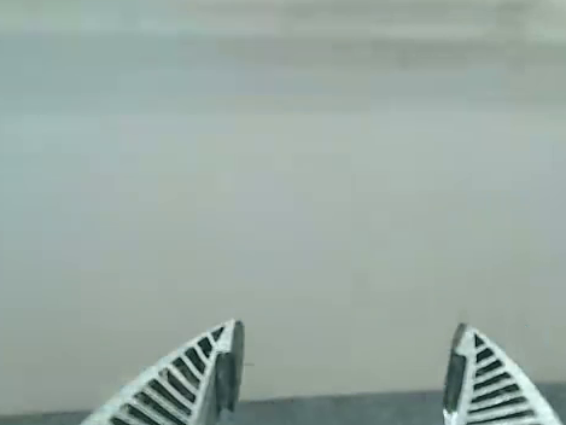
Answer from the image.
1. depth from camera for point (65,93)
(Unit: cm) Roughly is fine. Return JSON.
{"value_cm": 30}
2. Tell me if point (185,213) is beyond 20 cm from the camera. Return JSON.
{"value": true}
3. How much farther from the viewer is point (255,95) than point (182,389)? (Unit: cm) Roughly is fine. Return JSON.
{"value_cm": 21}
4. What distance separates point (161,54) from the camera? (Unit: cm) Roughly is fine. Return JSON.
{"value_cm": 29}
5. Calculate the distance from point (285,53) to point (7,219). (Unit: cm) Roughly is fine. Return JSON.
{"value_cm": 19}
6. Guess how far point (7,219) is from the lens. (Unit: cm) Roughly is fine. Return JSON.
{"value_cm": 32}
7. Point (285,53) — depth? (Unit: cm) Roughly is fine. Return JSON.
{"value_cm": 30}
